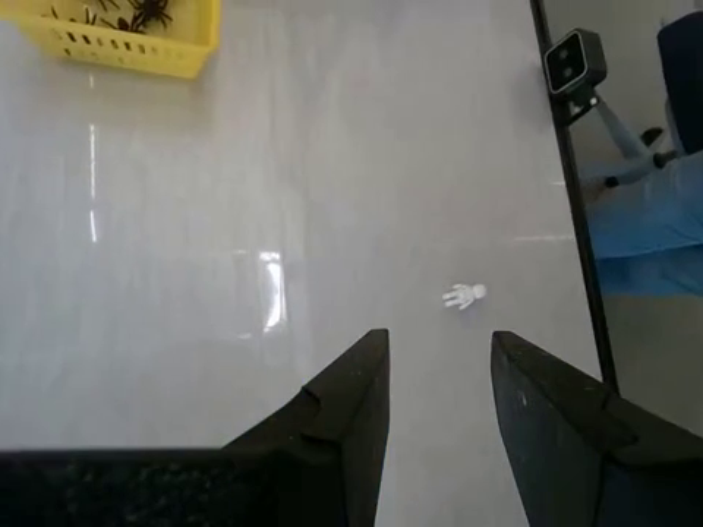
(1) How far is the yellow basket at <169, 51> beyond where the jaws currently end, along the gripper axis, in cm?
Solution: About 21.3cm
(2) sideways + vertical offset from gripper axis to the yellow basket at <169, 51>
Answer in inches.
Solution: 5.9in left, then 3.2in up
